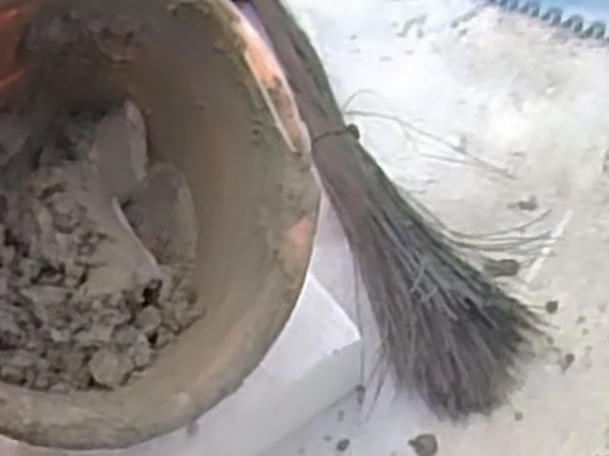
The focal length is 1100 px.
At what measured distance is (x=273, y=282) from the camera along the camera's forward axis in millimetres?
607

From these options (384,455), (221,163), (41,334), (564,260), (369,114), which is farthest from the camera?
(369,114)

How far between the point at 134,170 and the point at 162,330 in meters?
0.116

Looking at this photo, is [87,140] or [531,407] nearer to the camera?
[87,140]

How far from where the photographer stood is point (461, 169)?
88.2 centimetres

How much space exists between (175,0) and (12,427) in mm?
252

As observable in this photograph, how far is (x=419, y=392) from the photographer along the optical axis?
756 millimetres

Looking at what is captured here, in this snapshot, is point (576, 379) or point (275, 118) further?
point (576, 379)

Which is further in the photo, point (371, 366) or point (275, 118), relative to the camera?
point (371, 366)

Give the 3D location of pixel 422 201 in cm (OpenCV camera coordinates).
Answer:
(9.4, -2.1, 87.7)

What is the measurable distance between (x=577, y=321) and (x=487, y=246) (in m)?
0.086

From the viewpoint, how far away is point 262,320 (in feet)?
1.949

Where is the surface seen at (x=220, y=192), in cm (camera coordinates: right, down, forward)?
(-5.1, -2.2, 66.8)

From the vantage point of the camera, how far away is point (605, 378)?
774 mm

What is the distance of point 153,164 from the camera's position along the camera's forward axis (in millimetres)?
702

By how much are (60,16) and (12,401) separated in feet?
0.746

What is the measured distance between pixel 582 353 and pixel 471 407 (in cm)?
9.5

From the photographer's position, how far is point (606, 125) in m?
0.916

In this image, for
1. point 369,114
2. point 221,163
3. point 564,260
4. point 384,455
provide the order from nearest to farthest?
point 221,163 < point 384,455 < point 564,260 < point 369,114

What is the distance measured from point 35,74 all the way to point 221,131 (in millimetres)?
123

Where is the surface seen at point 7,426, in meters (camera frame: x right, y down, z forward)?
(-0.140, 0.094, 0.521)

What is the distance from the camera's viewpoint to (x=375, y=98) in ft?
3.061

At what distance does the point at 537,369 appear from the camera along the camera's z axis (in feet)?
2.553
